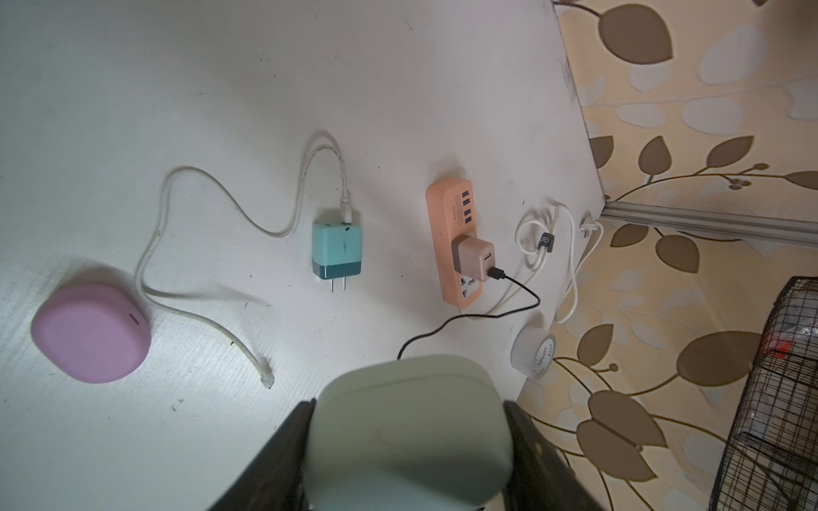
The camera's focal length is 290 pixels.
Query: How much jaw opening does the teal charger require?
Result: Approx. 4.3 centimetres
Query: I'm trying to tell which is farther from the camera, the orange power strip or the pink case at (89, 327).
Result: The orange power strip
